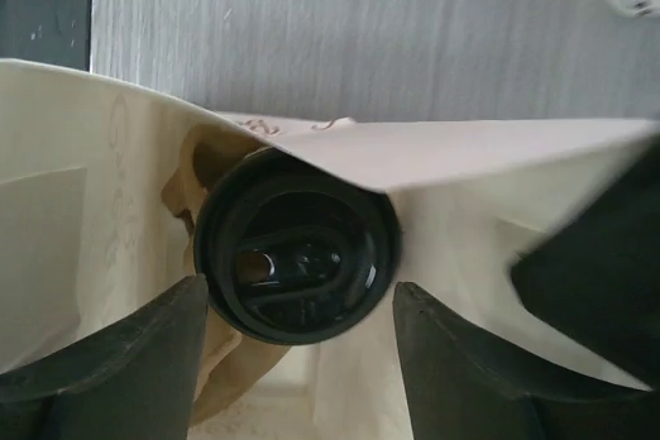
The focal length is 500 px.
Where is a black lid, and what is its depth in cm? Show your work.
Position in the image: (297, 248)
Endpoints: (198, 216), (384, 293)
Size in pixels = √((384 - 198)² + (293 - 216)²) = 201 px
True size ≈ 8.1 cm
Depth = focal length · true size / size in pixels = 500 · 8.1 / 201 = 20.1 cm
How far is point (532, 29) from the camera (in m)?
0.345
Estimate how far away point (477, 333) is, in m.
0.098
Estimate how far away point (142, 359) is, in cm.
9.2
